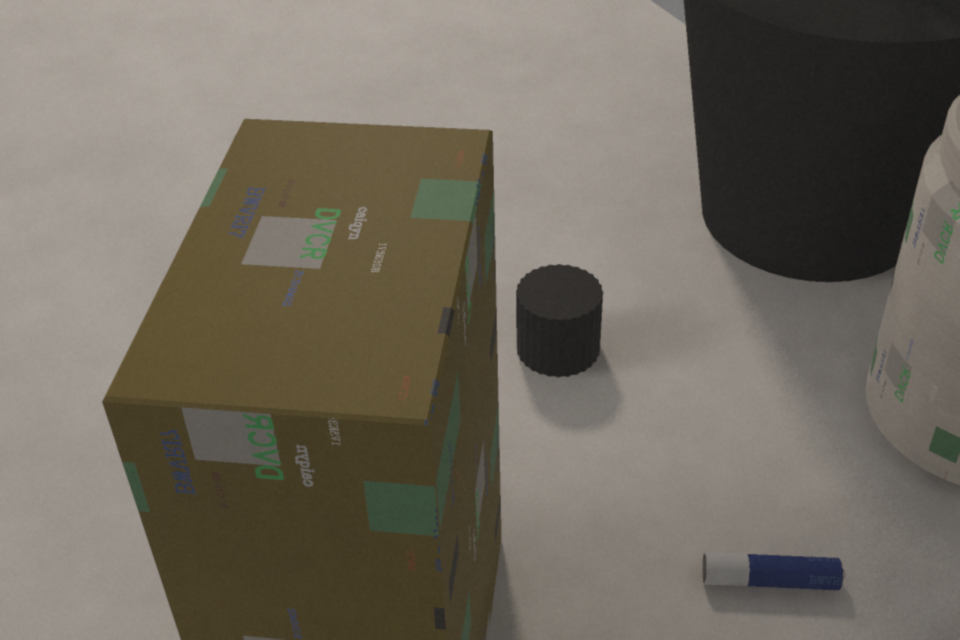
<question>Say whether the cap @ <558, 320> sits closer to the lens than the box @ <324, 391> does. Reply YES or NO.</question>
<answer>NO</answer>
<question>Find the depth of the battery @ <772, 571>. Give it in cm. Number only.</question>
<answer>39.0</answer>
<question>Less than 40 centimetres between the lens and the spot at pixel <357, 119>? Reply YES or NO.</question>
<answer>NO</answer>
